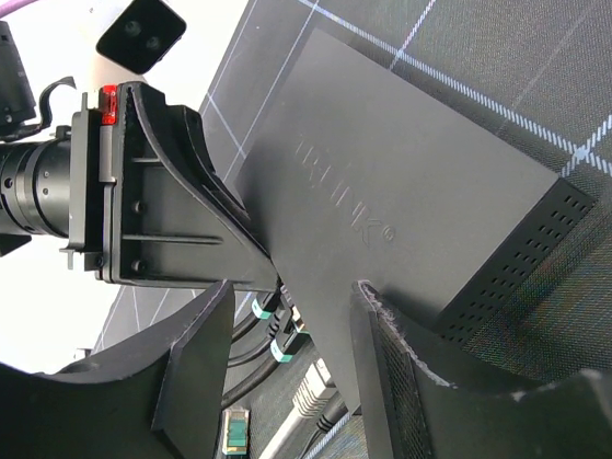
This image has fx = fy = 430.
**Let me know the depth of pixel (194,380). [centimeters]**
9.2 cm from the camera.

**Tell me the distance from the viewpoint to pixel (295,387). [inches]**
Approximately 8.2 in.

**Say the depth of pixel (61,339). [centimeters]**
I'd estimate 58.5 cm.

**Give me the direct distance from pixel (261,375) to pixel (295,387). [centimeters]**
That's roughly 2.2 cm.

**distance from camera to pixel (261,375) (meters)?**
Close to 0.221 m.

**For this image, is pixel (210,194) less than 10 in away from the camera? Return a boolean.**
true

